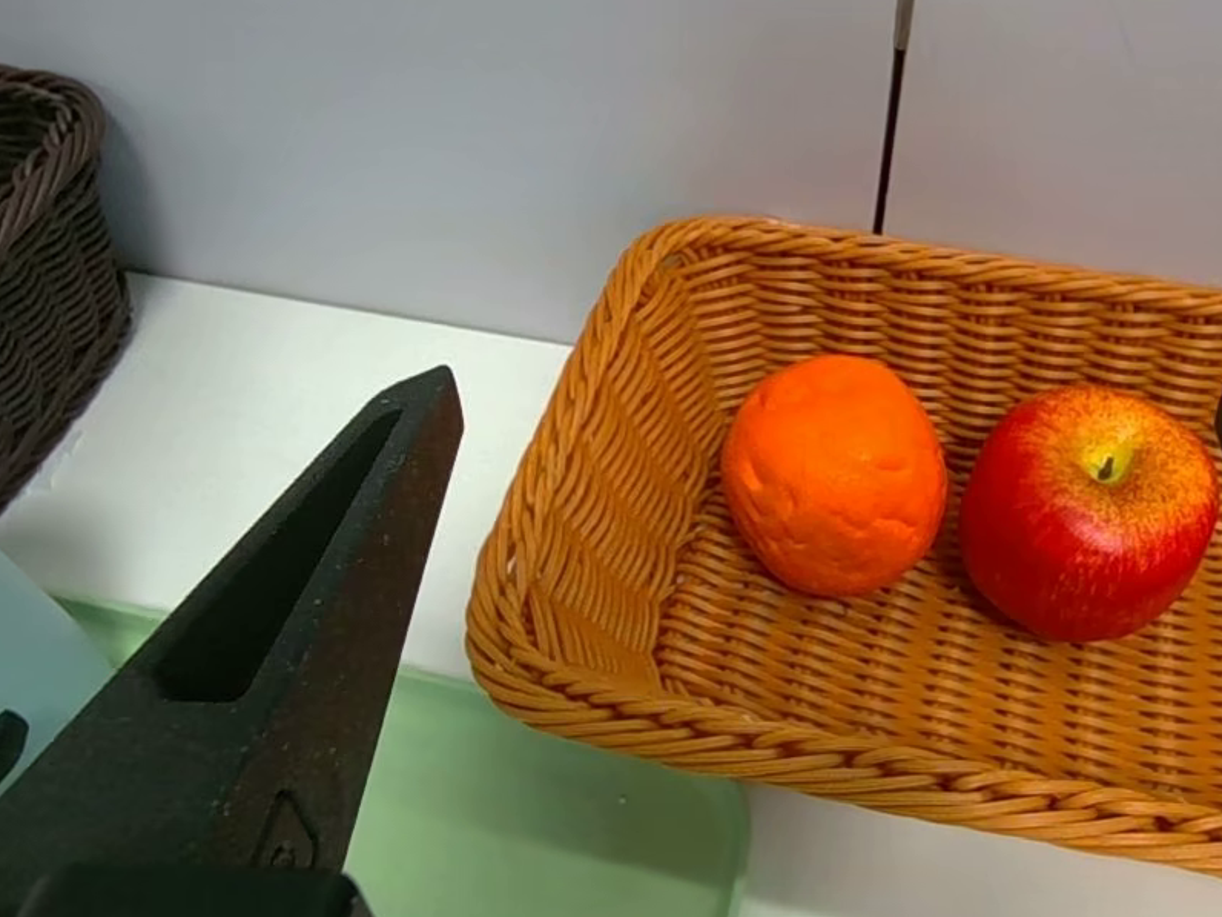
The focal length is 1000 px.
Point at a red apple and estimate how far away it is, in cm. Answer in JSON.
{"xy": [1092, 490], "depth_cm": 29.4}
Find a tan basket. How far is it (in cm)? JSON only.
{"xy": [1133, 747], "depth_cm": 31.7}
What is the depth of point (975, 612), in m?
0.35
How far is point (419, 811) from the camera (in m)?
0.32
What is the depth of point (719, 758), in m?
0.24
